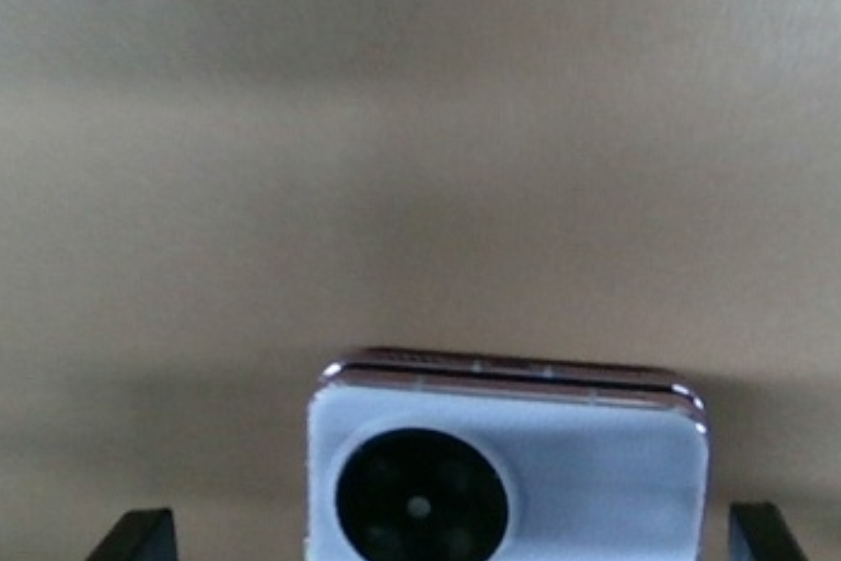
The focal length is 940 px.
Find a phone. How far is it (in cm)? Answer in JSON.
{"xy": [506, 506], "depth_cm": 17.6}
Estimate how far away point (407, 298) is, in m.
0.179
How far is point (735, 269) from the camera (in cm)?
17.2
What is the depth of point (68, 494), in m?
0.195
